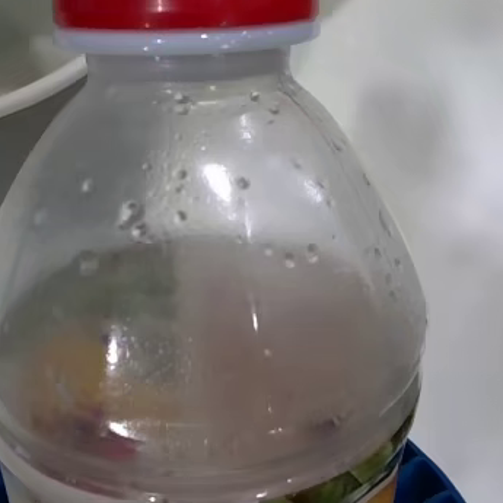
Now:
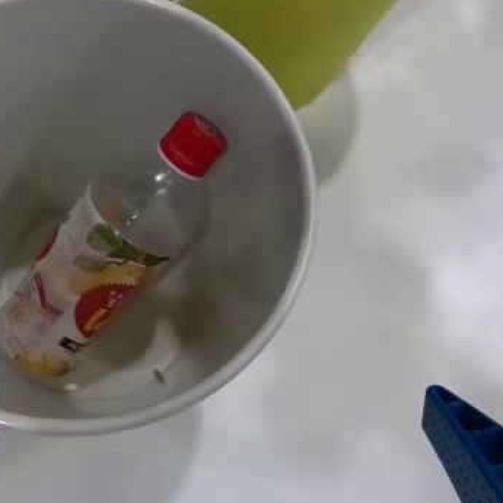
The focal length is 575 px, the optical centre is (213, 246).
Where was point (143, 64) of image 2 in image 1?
out of view
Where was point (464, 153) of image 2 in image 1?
out of view
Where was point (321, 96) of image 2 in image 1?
out of view
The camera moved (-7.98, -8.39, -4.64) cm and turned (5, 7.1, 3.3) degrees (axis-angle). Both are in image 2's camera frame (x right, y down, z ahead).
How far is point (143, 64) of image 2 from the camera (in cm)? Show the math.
Match in image 1: out of view, so can't triangulate
Depth ≈ 30.9 cm
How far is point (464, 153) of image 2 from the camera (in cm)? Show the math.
Match in image 1: out of view, so can't triangulate
Depth ≈ 55.8 cm
